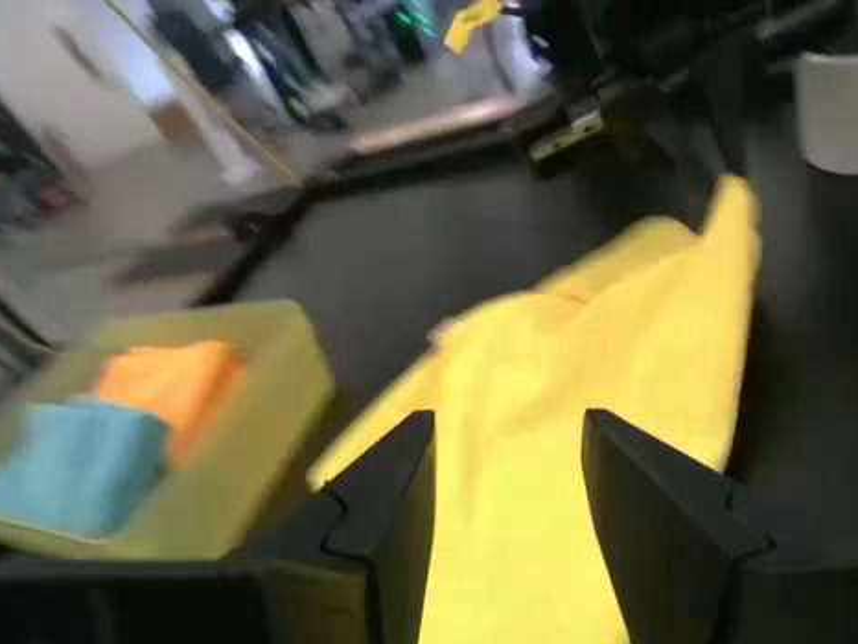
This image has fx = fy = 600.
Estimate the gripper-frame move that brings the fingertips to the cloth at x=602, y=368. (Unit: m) 0.067 m right, 0.070 m down and 0.199 m forward
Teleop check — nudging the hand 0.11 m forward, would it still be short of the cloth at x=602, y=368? Yes
